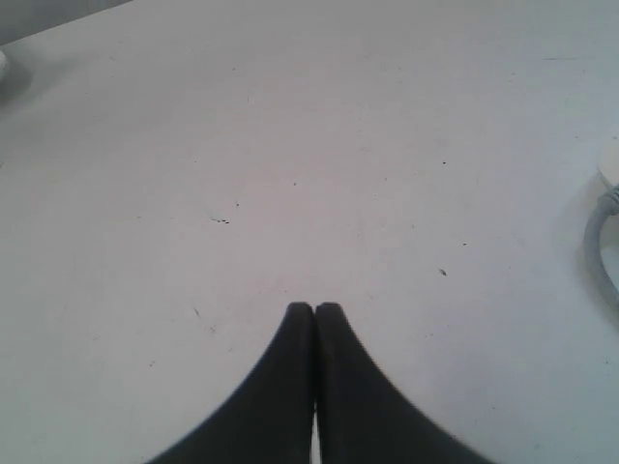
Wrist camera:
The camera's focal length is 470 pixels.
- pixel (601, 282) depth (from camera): 206 millimeters.
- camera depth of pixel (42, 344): 256 millimeters.
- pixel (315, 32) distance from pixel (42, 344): 327 millimeters.
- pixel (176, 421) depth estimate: 209 millimeters.
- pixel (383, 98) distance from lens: 339 millimeters.
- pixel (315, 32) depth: 432 millimeters.
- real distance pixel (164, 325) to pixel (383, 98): 210 millimeters.
